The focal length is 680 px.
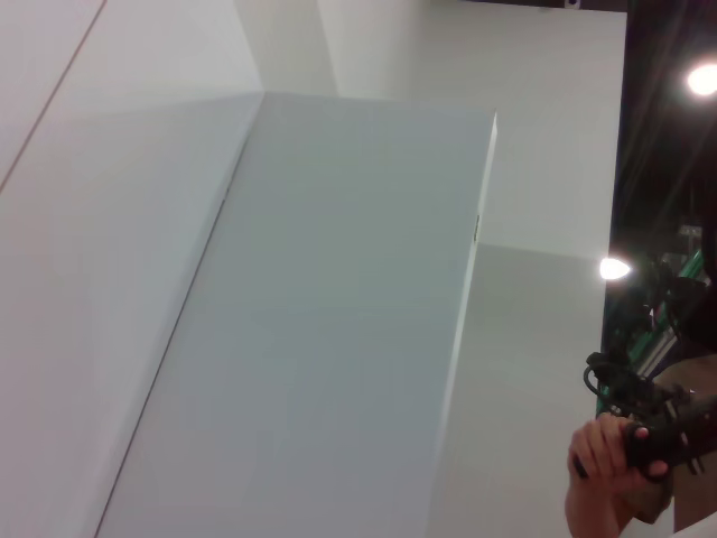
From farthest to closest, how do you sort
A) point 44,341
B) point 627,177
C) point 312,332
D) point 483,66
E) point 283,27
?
1. point 627,177
2. point 483,66
3. point 283,27
4. point 312,332
5. point 44,341

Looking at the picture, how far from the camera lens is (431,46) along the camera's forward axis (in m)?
2.395

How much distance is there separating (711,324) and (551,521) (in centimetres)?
71.0

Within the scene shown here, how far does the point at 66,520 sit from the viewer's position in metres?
0.753

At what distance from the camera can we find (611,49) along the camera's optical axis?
2365 mm

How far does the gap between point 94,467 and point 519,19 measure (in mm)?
2199

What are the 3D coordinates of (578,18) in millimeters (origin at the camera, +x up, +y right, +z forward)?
(901, 807, 2446)

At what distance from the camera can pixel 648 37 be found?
11.271 feet

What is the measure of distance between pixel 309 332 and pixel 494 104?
160.4 cm

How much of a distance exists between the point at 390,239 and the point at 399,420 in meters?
0.253

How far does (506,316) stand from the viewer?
74.81 inches

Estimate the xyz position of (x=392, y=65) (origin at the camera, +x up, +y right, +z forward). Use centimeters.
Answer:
(65.2, 13.1, 216.3)

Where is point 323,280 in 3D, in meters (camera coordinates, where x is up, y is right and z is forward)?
(-0.012, -0.038, 0.921)

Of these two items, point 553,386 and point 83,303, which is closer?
point 83,303

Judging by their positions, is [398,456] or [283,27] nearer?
[398,456]

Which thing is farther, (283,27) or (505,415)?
(505,415)

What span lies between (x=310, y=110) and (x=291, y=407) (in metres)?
0.469

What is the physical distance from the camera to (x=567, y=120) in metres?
2.221

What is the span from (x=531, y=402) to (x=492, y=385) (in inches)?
4.22

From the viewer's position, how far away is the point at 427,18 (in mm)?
2463

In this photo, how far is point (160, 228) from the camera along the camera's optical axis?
0.848 metres

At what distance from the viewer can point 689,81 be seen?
3.427m

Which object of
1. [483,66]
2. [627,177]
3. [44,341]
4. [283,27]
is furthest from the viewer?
[627,177]
